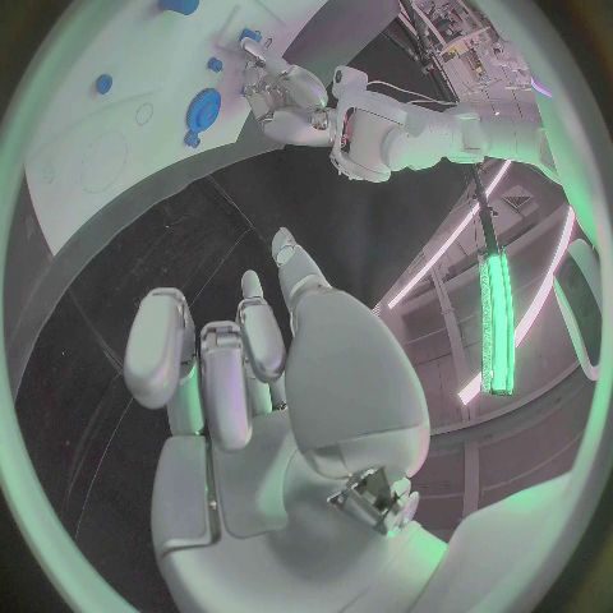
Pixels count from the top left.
**Which has the larger distance to the camera, the surface at [193, 157] or the surface at [208, 293]?**
surface at [208, 293]

**What's the z-distance of the surface at [169, 169] from the camera (millimeters)? Leave out the unit.**
219

**What distance separates the surface at [392, 202] from the camera (millimeters)? Leave out the unit.**
1017

**What depth would a depth sensor at the camera report for the surface at [206, 196] (millimeters)? Leave out the unit.**
850

**How far apart are the surface at [323, 173] and the surface at [193, 291] in real space, point to point (millimeters)? Leave out the unit.**
887

**quick check: the surface at [323, 173] or the surface at [193, 291] closer to cam?**
surface at [193, 291]

